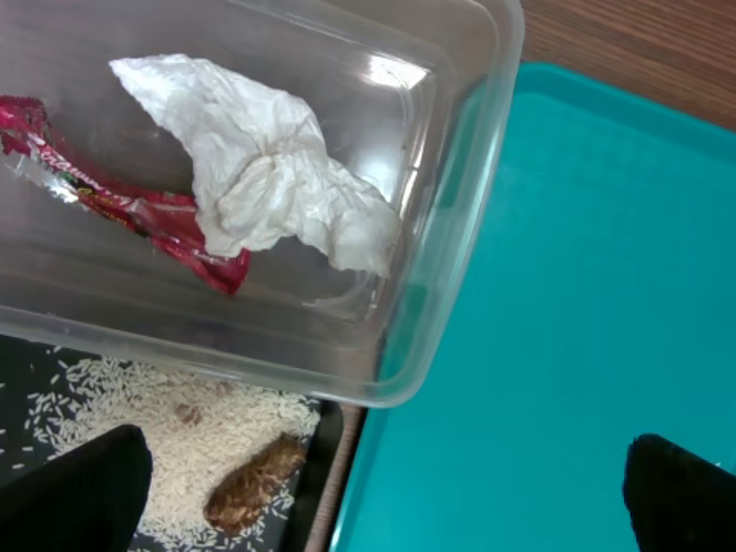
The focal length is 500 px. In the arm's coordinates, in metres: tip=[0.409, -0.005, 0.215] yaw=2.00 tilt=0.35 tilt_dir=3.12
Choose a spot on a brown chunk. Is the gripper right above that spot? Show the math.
Brown chunk: at (250, 485)
Where the gripper would land: (331, 282)
Error right in the picture ≈ -0.051 m
Error up in the picture ≈ -0.123 m
Picture right, in the arm's axes = (cos(yaw), sin(yaw)) = (cos(2.00), sin(2.00)) = (-0.416, 0.909)
Picture up, in the arm's axes = (-sin(yaw), cos(yaw)) = (-0.909, -0.416)
Move = error right × picture right + error up × picture up = -0.051 × (-0.416, 0.909) + (-0.123) × (-0.909, -0.416) = (0.133, 0.005) m
Target = tip + move = (0.409, -0.005) + (0.133, 0.005) = (0.542, 0.000) m
Length of the move = √(0.133² + 0.005²) = 0.133 m
Lined up (within 0.02 m)? 0.133 ≥ 0.02, so no
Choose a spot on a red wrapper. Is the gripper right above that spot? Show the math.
Red wrapper: at (158, 213)
Where the gripper would land: (331, 282)
Error right in the picture ≈ -0.090 m
Error up in the picture ≈ 0.041 m
Picture right, in the arm's axes = (cos(yaw), sin(yaw)) = (cos(2.00), sin(2.00)) = (-0.416, 0.909)
Picture up, in the arm's axes = (-sin(yaw), cos(yaw)) = (-0.909, -0.416)
Move = error right × picture right + error up × picture up = -0.090 × (-0.416, 0.909) + 0.041 × (-0.909, -0.416) = (0.000, -0.099) m
Target = tip + move = (0.409, -0.005) + (0.000, -0.099) = (0.409, -0.104) m
Length of the move = √(0.000² + (-0.099)²) = 0.099 m
Lined up (within 0.02 m)? 0.099 ≥ 0.02, so no
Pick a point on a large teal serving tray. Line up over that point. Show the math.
Large teal serving tray: at (672, 238)
Where the gripper would land: (331, 282)
Error right in the picture ≈ 0.233 m
Error up in the picture ≈ 0.028 m
Picture right, in the arm's axes = (cos(yaw), sin(yaw)) = (cos(2.00), sin(2.00)) = (-0.416, 0.909)
Picture up, in the arm's axes = (-sin(yaw), cos(yaw)) = (-0.909, -0.416)
Move = error right × picture right + error up × picture up = 0.233 × (-0.416, 0.909) + 0.028 × (-0.909, -0.416) = (-0.122, 0.200) m
Target = tip + move = (0.409, -0.005) + (-0.122, 0.200) = (0.287, 0.195) m
Length of the move = √((-0.122)² + 0.200²) = 0.234 m
Lined up already (within 0.02 m)? 0.234 ≥ 0.02, so no
